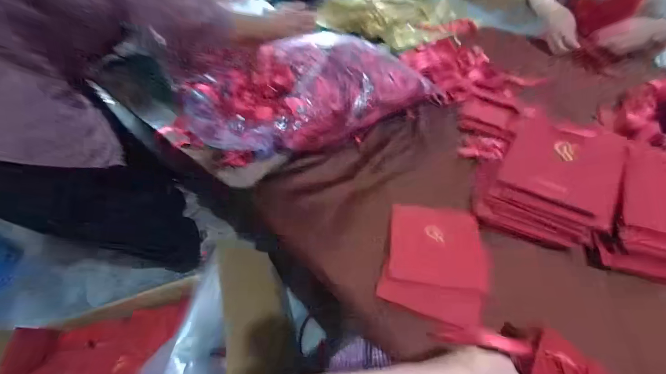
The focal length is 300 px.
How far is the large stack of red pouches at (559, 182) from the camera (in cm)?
48.2
